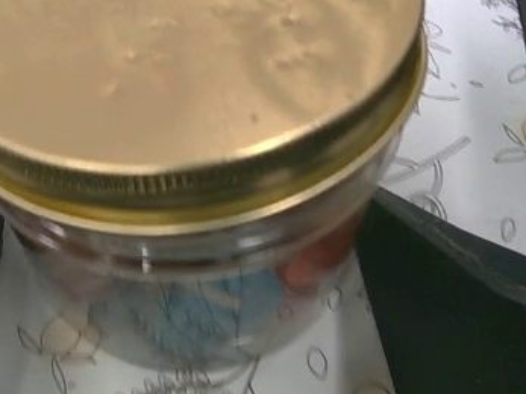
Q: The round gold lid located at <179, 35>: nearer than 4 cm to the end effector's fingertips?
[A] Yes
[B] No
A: [B] No
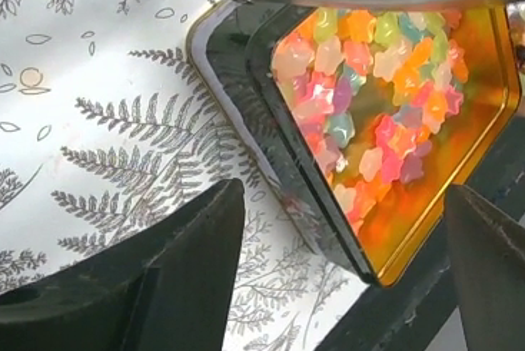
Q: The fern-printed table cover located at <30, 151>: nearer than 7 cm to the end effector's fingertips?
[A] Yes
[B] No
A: [B] No
